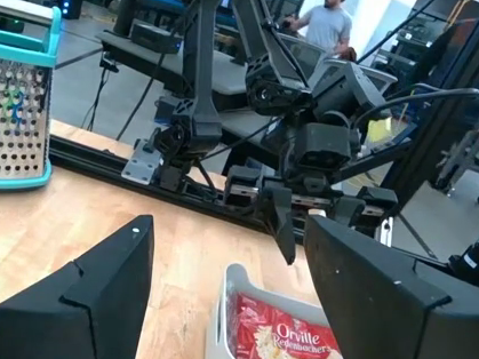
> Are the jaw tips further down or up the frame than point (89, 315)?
The jaw tips are further up in the frame.
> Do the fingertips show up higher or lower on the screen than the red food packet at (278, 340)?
The fingertips are higher in the photo.
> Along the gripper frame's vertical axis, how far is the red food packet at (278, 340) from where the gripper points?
To line the gripper up with the red food packet at (278, 340) in its own frame, it must move 25.0 centimetres down.
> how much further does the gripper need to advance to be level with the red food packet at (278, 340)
Along where the gripper points, the separation between its tips and the red food packet at (278, 340) is 20.3 centimetres.
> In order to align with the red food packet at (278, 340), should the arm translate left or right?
Relative to my fingers, the red food packet at (278, 340) is on my right.
